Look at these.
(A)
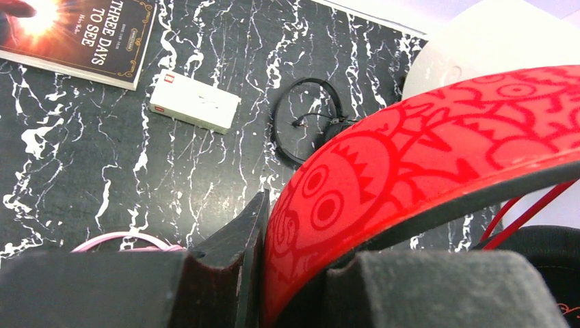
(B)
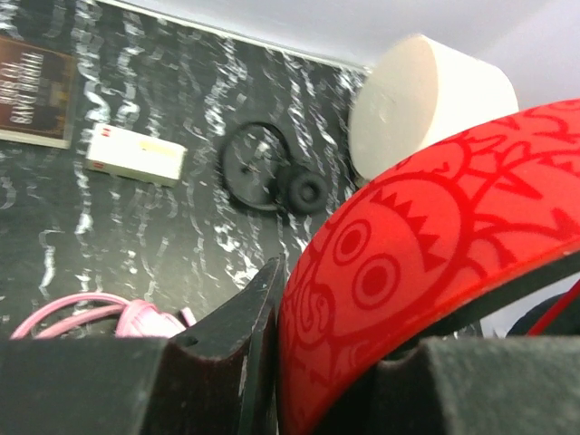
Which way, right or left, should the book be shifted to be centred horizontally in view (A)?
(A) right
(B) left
(A)

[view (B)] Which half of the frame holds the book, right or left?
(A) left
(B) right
(A)

